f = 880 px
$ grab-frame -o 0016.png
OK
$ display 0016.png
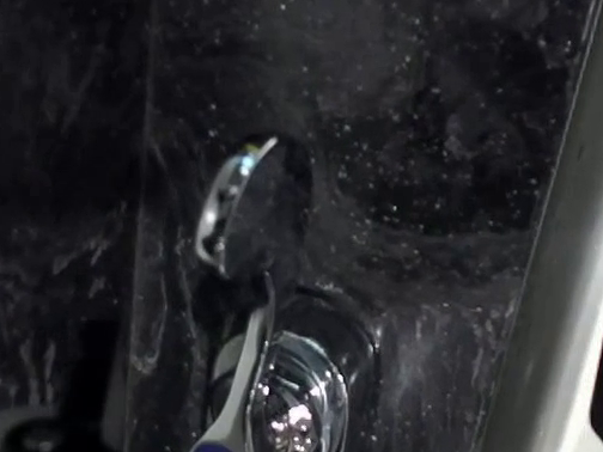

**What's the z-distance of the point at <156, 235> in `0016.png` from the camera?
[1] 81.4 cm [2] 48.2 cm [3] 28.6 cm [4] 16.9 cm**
3

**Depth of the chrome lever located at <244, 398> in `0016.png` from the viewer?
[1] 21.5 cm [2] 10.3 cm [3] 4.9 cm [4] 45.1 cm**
1

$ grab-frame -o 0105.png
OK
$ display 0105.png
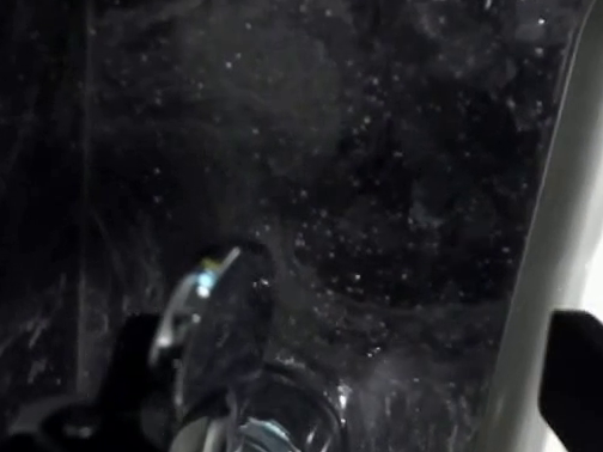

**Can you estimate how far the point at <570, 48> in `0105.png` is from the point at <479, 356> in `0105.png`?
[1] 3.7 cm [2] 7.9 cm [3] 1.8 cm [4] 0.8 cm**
2

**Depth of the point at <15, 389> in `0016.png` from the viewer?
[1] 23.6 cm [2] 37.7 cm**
1

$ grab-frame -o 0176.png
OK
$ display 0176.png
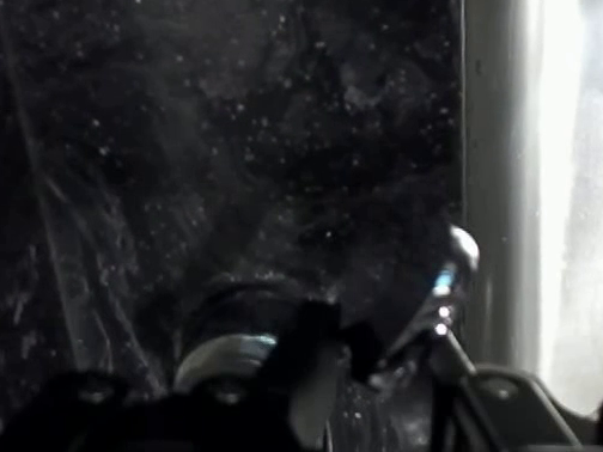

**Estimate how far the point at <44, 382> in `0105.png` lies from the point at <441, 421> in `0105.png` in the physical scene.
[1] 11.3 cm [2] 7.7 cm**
1

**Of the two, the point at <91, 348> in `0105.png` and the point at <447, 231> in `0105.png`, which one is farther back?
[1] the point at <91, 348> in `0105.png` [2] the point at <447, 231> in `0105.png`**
1

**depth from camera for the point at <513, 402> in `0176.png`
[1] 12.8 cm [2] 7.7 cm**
1

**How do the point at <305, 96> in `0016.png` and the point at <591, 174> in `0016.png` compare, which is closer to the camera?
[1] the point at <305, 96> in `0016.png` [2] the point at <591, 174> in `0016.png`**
1

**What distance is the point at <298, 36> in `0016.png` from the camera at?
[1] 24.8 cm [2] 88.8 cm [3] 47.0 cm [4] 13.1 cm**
1

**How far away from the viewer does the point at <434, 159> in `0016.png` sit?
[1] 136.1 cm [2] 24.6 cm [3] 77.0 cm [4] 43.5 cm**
2

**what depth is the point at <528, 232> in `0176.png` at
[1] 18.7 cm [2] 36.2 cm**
2

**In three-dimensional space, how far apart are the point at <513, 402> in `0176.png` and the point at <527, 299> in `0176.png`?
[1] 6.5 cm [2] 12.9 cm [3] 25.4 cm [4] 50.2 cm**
3

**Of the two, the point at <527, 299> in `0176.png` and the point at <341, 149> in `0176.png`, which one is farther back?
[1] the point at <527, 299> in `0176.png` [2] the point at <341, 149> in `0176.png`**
1

